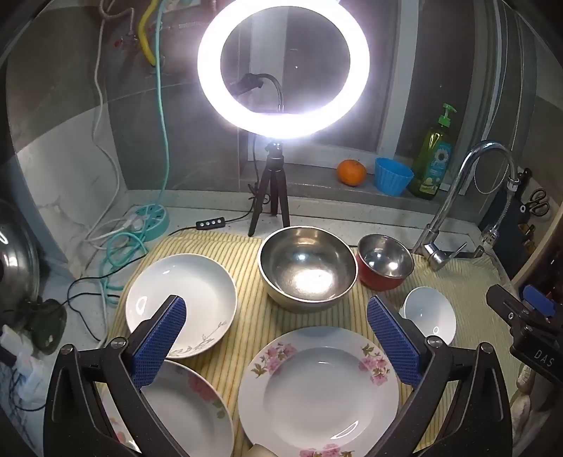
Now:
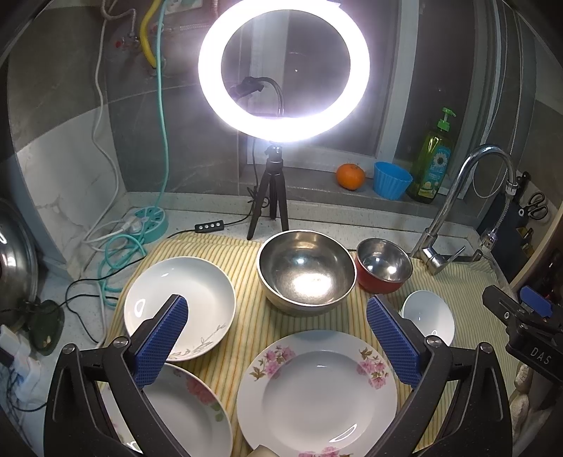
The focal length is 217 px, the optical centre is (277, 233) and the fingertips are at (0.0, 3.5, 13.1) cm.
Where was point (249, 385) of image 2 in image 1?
[250, 382]
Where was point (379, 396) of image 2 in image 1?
[380, 394]
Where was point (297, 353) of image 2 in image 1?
[299, 349]
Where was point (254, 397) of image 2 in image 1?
[255, 394]
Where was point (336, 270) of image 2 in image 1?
[338, 266]
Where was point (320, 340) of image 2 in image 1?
[322, 336]
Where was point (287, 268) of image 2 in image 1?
[288, 264]
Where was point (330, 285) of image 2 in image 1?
[331, 282]
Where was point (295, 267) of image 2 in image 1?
[297, 264]
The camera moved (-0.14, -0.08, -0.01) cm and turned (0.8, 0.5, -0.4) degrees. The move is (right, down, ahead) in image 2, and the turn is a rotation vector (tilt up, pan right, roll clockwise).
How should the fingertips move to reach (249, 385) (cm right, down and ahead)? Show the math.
In image 1: (250, 382)
Lens distortion: too large to triangulate
Estimated depth ≈ 20.9 cm
Right of the camera ≈ -3.4 cm
Down from the camera ≈ 18.0 cm
Offset = (right, down, depth) − fingertips = (-3.4, 18.0, 20.9) − (0.0, 3.5, 13.1) = (-3.4, 14.5, 7.8) cm
Between the fingers? no
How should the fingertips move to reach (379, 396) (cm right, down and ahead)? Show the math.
In image 1: (380, 394)
Lens distortion: too large to triangulate
Estimated depth ≈ 19.9 cm
Right of the camera ≈ 13.2 cm
Down from the camera ≈ 21.3 cm
Offset = (right, down, depth) − fingertips = (13.2, 21.3, 19.9) − (0.0, 3.5, 13.1) = (13.2, 17.8, 6.8) cm
Between the fingers? no
